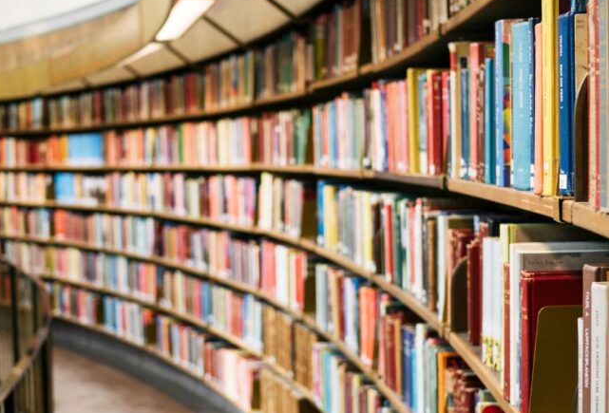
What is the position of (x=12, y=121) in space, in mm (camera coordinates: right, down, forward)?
(-2573, -753, 8452)

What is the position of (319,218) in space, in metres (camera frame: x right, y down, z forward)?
(0.06, 0.05, 4.02)

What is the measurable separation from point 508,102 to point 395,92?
3.10 ft

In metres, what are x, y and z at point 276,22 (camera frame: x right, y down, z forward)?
(-0.12, -0.81, 4.26)

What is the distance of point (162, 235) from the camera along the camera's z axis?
21.2ft

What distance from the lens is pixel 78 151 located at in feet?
25.2

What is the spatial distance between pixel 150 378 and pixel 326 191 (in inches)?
144

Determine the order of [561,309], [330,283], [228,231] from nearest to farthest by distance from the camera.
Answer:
[561,309], [330,283], [228,231]

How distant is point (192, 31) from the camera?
502 centimetres

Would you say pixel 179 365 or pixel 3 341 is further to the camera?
pixel 3 341

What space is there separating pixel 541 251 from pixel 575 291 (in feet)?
0.33

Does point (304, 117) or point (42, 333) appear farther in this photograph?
point (304, 117)

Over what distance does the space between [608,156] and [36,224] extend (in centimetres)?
753

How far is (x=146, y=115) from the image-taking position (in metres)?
6.63

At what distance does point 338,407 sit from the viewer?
3698 millimetres

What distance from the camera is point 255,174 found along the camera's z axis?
221 inches

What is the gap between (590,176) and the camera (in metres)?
1.32

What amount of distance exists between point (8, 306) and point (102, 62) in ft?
7.43

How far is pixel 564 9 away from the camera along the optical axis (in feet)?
4.77

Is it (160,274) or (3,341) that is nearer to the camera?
(160,274)

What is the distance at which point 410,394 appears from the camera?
2697 mm

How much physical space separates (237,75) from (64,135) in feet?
11.2

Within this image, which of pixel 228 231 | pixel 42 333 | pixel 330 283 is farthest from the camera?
pixel 228 231
